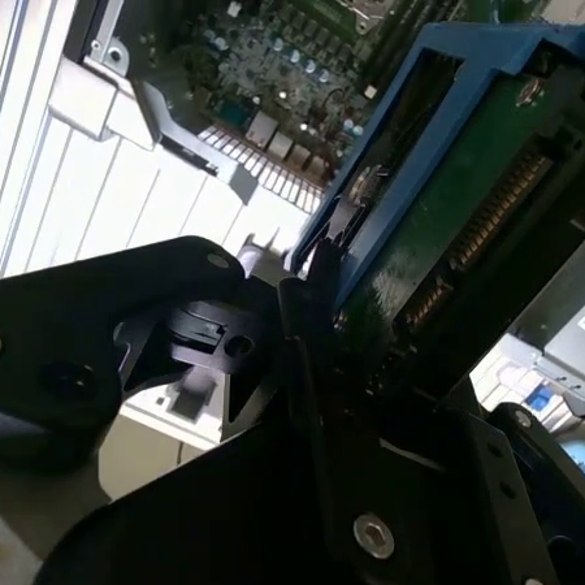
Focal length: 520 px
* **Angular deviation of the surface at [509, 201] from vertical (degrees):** 46
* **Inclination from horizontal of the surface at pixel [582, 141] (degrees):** 13
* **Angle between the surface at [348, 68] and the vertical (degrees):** 89
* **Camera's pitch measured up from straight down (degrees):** 28
